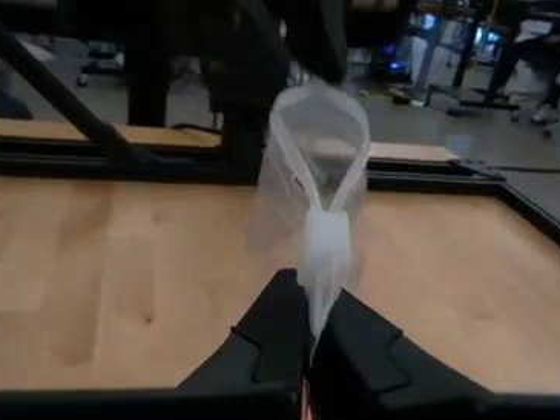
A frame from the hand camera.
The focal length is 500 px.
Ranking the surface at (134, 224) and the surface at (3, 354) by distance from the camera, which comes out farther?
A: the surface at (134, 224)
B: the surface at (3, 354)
A
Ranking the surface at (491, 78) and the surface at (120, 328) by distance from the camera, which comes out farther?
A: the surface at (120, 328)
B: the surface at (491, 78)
B
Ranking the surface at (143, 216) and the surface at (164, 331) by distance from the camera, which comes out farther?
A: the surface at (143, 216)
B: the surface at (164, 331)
A
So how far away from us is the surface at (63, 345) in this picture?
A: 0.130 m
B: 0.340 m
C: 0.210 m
B
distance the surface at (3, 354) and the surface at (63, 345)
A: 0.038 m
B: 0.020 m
A
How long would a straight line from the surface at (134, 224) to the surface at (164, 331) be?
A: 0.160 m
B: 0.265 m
A
